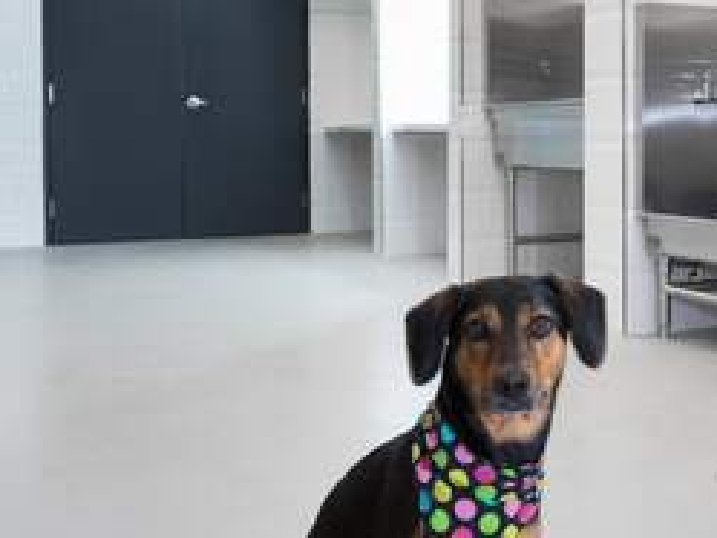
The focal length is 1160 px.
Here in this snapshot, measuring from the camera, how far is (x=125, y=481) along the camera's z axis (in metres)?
2.72

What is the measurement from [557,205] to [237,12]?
3.68 meters

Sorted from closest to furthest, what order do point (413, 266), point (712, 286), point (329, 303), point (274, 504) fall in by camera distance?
point (274, 504) → point (712, 286) → point (329, 303) → point (413, 266)

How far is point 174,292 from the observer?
589 cm

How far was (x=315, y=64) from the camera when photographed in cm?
899

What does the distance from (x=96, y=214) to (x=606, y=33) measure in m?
5.19

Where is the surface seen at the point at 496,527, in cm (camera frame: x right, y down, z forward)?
(14, 27, 120)

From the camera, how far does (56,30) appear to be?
27.6 ft

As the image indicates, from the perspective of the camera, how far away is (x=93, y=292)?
5.97 meters

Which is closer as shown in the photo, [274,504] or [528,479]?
[528,479]

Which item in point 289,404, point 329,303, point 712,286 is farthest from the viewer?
point 329,303

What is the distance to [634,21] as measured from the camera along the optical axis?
13.7 ft

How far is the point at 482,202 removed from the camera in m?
5.92

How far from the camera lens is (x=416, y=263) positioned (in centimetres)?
710

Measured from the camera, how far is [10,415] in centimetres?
340

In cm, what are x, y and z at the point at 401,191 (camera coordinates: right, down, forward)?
(29, -50, 742)

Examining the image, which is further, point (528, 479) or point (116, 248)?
point (116, 248)

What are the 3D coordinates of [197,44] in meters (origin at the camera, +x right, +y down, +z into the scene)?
(-1.16, -1.65, 8.70)

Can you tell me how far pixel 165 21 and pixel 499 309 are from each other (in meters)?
7.83

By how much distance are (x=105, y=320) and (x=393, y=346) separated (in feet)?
4.65

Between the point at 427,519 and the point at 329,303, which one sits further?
the point at 329,303

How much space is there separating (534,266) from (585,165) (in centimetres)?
153

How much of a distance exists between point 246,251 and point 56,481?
5.09 metres
